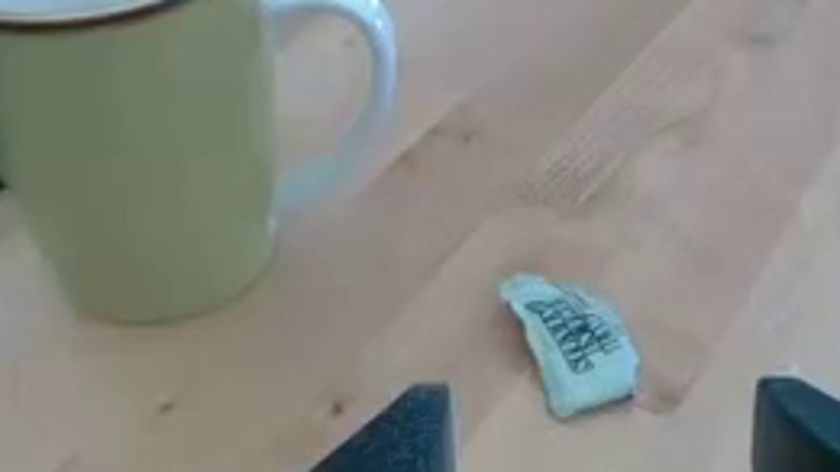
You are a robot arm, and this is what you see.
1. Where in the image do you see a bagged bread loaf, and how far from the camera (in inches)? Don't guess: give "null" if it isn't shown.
null
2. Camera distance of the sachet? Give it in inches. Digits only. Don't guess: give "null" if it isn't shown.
13
